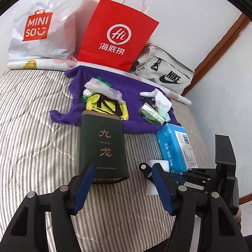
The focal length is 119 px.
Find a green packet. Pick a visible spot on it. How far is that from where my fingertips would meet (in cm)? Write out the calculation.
Where the fingertips would meet: at (122, 165), depth ≈ 13.1 cm
Green packet: at (152, 114), depth ≈ 31.0 cm
Forward = object depth − fingertip depth = 31.0 − 13.1 = 17.9 cm
Right of the fingertips ≈ 7.9 cm
Down from the fingertips ≈ -8.9 cm
Straight-line distance = √(forward² + right² + down²) = √(17.9² + 7.9² + (-8.9)²) = 21.5 cm
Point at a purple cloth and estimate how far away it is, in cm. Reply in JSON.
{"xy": [140, 124], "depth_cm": 28.9}
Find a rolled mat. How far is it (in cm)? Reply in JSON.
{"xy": [47, 65], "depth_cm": 26.8}
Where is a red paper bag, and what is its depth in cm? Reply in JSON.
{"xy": [117, 39], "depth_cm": 31.9}
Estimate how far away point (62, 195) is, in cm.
6.7
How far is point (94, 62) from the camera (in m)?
0.386
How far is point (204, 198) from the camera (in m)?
0.064
